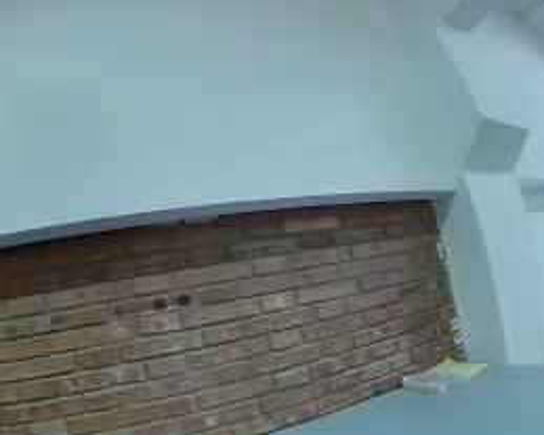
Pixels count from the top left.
sensor-to-spot at pixel (192, 333) distance (mm): 826
the spot at pixel (383, 425) distance to camera (mm): 714
estimated 3D distance, the spot at pixel (339, 408) to the spot at pixel (110, 192) (mm): 938
camera range to the spot at pixel (339, 408) (mm): 892
the spot at pixel (95, 288) z-depth (mm): 776
